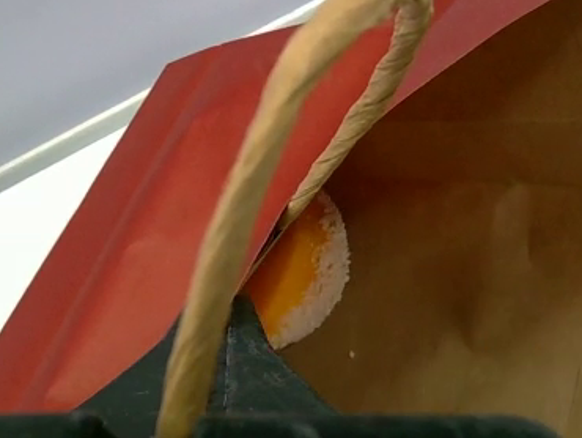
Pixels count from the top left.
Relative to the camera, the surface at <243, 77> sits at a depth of 27 centimetres.
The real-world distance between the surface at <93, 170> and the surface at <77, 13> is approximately 13 centimetres.
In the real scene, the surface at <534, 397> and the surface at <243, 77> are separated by 19 centimetres, point to point.
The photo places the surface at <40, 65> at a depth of 50 centimetres.
